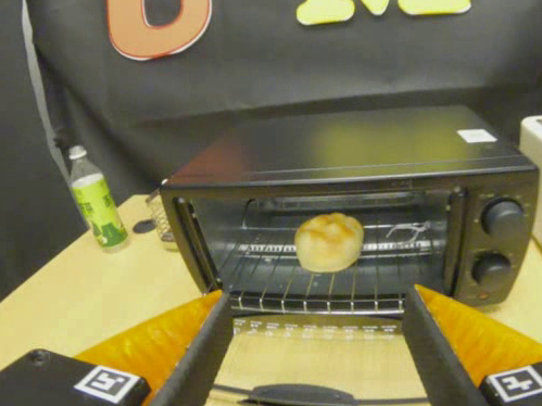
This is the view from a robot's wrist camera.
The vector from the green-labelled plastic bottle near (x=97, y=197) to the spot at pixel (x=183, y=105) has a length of 30.8 cm.
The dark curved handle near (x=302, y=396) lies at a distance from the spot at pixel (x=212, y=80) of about 64.3 cm.
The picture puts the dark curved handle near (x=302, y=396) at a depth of 26.9 cm.
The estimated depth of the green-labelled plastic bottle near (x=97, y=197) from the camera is 51.0 cm.
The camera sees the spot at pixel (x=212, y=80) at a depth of 66.6 cm.
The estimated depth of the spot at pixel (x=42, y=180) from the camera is 75.4 cm.
